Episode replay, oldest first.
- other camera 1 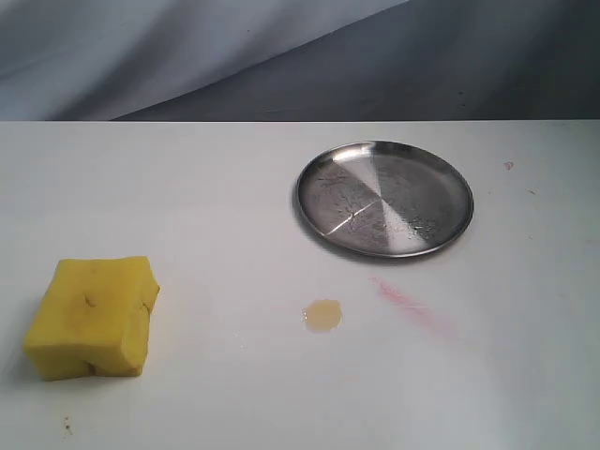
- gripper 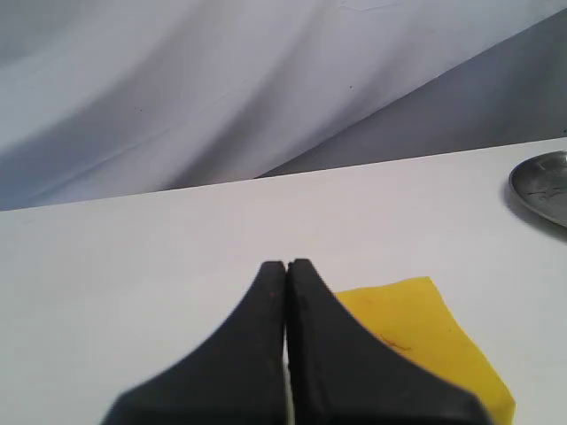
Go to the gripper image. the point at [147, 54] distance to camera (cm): 62.6
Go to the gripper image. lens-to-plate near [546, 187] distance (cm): 45.8
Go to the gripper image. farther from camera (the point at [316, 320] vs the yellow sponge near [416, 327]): yellow sponge near [416, 327]
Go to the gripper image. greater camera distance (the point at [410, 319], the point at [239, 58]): point at [239, 58]
